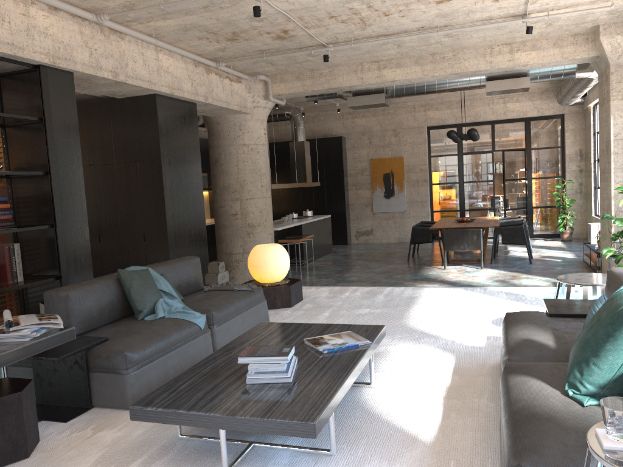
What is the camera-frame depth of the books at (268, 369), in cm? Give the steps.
Opposite edges: (246, 382), (297, 362)
Physical span across the line of sight ~ 28.7 cm
Apparent span = sqrt((297 - 246)**2 + (382 - 362)**2) = 55 px
Focal length ~ 540 px
Distance = focal length * physical span / apparent span = 540 * 28.7 / 55 = 281.8 cm
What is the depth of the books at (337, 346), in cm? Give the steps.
Opposite edges: (304, 341), (370, 345)
Physical span across the line of sight ~ 39.7 cm
Apparent span = sqrt((370 - 304)**2 + (345 - 341)**2) = 66 px
Distance = focal length * physical span / apparent span = 540 * 39.7 / 66 = 324.8 cm
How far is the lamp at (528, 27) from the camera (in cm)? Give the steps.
Opposite edges: (524, 15), (530, 34)
Physical span across the line of sight ~ 25.3 cm
Apparent span = sqrt((530 - 524)**2 + (34 - 15)**2) = 20 px
Distance = focal length * physical span / apparent span = 540 * 25.3 / 20 = 683.1 cm
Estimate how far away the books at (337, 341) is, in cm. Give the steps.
Opposite edges: (307, 345), (366, 339)
Physical span across the line of sight ~ 35.4 cm
Apparent span = sqrt((366 - 307)**2 + (345 - 339)**2) = 59 px
Distance = focal length * physical span / apparent span = 540 * 35.4 / 59 = 324.0 cm
